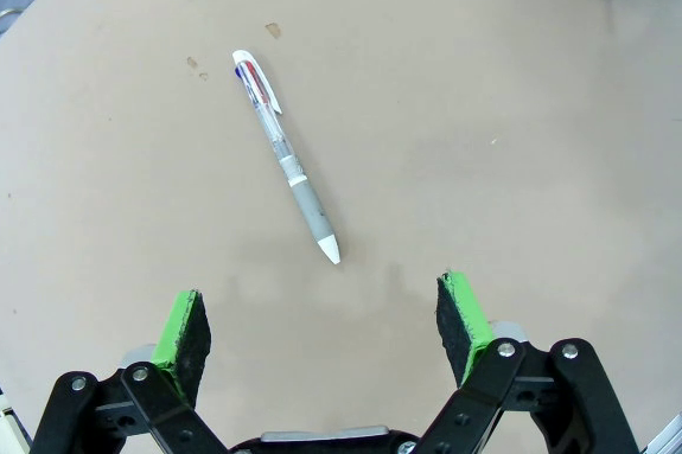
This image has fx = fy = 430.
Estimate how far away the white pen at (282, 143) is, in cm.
26.0
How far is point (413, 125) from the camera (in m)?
0.244
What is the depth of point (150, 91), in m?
0.276
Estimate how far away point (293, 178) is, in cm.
24.5
